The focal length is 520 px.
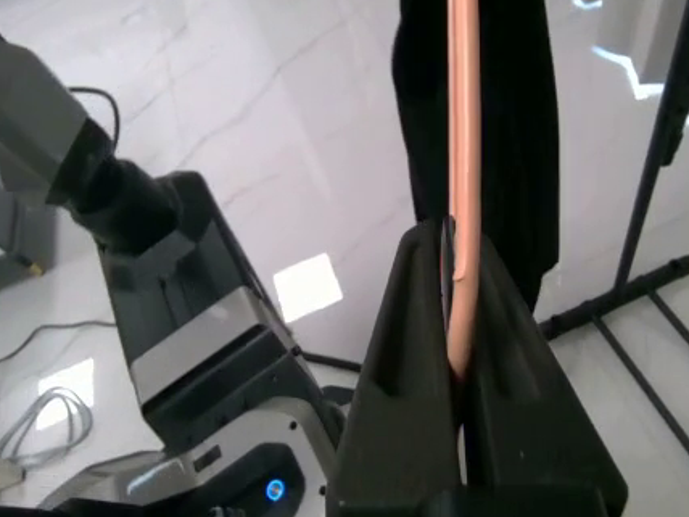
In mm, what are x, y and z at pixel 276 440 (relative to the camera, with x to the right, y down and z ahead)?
(-56, 153, 442)

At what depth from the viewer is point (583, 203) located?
1276 mm

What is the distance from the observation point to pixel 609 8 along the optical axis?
1.555 m

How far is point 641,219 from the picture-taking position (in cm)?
87.7

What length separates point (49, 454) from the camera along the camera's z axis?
130.4 cm

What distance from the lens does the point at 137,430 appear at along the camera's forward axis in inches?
50.05

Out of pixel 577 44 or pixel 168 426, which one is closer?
pixel 168 426

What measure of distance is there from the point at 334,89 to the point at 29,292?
1137 millimetres

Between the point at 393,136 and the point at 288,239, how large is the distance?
453 mm

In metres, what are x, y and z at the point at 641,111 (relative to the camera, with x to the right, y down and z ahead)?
(0.830, -0.410, 1.353)

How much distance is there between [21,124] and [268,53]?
172.1 cm

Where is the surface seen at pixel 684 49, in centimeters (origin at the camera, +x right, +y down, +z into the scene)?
(44.7, -27.5, 62.5)

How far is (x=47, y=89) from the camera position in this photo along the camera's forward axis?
44.7 centimetres

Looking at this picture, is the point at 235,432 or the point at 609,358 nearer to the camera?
the point at 235,432

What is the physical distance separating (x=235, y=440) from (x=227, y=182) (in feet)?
4.296

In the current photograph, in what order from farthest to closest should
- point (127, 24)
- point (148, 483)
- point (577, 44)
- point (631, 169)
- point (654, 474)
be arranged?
point (127, 24) → point (577, 44) → point (631, 169) → point (654, 474) → point (148, 483)

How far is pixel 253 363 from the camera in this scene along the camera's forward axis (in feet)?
1.630

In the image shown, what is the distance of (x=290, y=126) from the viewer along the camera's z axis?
174.0cm

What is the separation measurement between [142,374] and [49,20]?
292.8cm

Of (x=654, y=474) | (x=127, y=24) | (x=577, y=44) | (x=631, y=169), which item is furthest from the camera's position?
(x=127, y=24)

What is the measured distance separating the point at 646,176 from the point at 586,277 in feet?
1.373

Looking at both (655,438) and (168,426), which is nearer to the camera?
(168,426)

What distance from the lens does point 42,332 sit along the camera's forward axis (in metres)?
1.526
